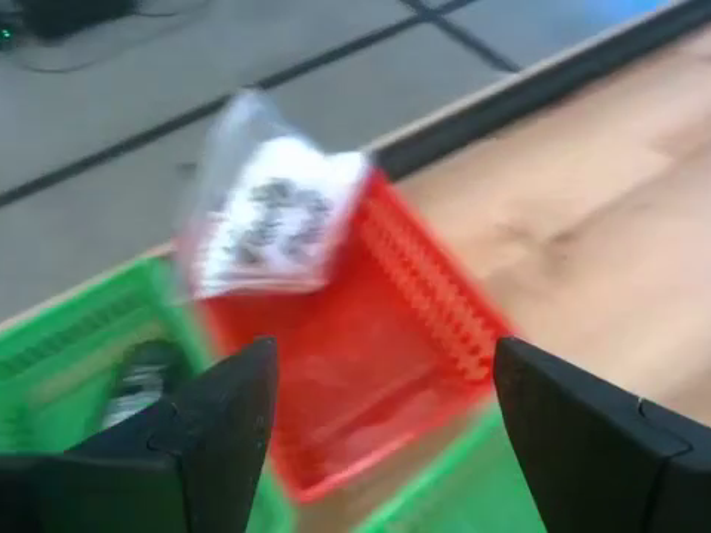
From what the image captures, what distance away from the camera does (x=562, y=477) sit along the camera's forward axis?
0.262 ft

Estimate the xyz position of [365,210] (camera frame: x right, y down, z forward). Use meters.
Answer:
(0.005, -0.032, 0.277)

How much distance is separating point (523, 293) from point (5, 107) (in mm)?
2458

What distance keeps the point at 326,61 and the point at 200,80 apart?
528 mm

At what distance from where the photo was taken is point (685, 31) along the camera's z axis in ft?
1.344

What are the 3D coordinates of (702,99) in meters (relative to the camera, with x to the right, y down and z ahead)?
(0.262, -0.126, 0.362)

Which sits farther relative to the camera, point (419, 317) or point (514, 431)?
point (419, 317)

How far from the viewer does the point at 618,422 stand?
6.7 cm

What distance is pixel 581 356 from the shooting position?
255 millimetres

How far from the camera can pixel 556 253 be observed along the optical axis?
29.3 centimetres

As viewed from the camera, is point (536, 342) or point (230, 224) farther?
point (536, 342)

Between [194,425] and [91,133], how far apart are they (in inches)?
83.61

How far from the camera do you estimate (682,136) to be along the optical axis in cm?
34.1

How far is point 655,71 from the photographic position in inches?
15.17

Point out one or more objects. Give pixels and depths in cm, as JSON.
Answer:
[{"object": "green bin", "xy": [37, 370], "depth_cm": 24.0}, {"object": "white printed packet", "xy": [267, 215], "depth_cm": 21.7}, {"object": "red bin", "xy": [393, 348], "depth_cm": 26.2}]

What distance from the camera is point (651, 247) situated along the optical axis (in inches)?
11.42

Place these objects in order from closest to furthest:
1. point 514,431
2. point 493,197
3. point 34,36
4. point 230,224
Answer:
point 514,431 < point 230,224 < point 493,197 < point 34,36

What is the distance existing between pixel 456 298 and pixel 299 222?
0.269ft
